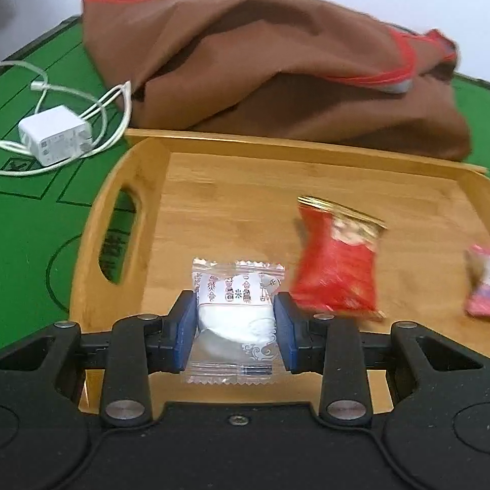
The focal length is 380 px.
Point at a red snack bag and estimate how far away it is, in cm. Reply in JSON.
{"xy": [337, 265], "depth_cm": 21.3}
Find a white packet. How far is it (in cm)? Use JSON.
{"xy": [235, 347], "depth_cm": 14.1}
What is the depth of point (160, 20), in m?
0.354
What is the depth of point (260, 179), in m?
0.319
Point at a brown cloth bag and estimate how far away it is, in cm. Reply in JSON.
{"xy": [247, 59], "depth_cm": 29.8}
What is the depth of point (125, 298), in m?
0.207
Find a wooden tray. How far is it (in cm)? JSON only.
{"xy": [213, 196], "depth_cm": 29.7}
